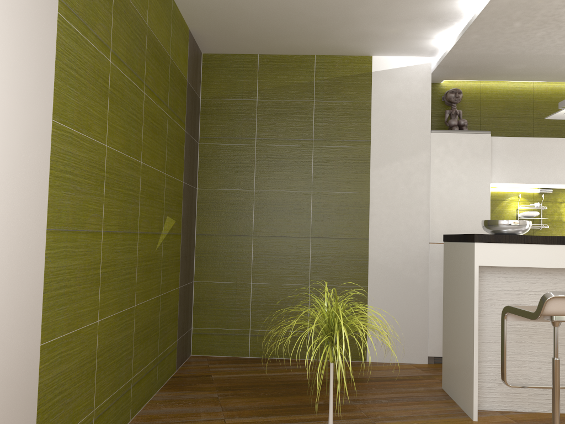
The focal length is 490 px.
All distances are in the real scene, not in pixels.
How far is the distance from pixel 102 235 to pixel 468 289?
7.27ft

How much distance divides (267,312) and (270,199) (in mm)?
1010

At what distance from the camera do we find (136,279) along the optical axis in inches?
112

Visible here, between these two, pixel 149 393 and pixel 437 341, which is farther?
pixel 437 341

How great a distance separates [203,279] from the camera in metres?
4.41

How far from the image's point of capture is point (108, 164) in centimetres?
239

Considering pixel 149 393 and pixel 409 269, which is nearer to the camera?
pixel 149 393

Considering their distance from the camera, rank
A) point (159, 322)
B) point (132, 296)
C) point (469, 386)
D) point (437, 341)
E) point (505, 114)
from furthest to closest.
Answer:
point (505, 114), point (437, 341), point (159, 322), point (469, 386), point (132, 296)

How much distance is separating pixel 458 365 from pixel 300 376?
120 cm

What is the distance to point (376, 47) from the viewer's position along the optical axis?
14.0 feet

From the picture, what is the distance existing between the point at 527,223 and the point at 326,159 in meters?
1.80

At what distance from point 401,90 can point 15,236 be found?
3.63m

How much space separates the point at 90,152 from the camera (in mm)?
2180

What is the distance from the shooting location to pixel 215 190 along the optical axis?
4.45 meters

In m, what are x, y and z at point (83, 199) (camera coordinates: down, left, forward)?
(-0.05, 0.86, 2.12)

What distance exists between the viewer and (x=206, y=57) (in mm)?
4515

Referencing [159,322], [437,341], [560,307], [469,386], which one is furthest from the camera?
[437,341]

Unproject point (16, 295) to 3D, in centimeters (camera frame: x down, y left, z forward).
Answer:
(28, 89, 164)

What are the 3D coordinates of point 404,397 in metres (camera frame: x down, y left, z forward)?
(1.28, -0.84, 3.38)

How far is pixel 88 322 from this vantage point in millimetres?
2205

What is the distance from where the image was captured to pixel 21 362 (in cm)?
168

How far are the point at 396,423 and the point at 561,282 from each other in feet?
4.64

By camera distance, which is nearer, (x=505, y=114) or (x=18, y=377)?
(x=18, y=377)
